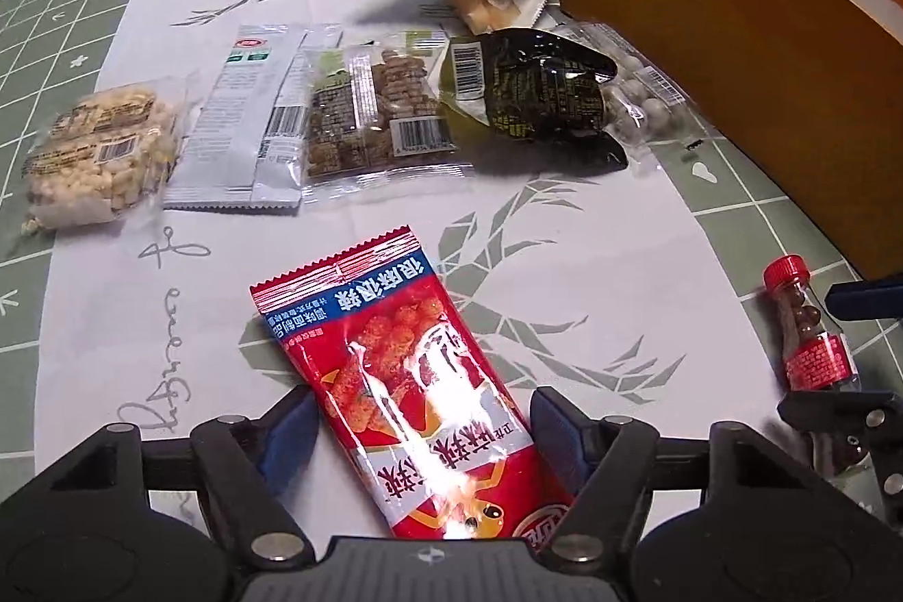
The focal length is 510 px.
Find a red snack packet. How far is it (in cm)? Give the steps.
Pixel: (400, 361)
Edge pixels: (343, 447), (487, 360)
Size in the image = sqrt((487 - 343)**2 + (447 - 360)**2) = 168 px
Actual size ~ 5.3 cm
Depth = focal length * actual size / size in the image = 510 * 5.3 / 168 = 16.1 cm
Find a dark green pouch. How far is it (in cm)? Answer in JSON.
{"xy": [530, 94], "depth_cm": 22.0}
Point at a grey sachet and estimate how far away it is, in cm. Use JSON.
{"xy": [257, 114], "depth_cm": 21.6}
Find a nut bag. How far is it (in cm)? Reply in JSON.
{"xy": [98, 155], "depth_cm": 18.5}
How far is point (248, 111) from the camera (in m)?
0.217
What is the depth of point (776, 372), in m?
0.176
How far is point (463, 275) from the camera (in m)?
0.191
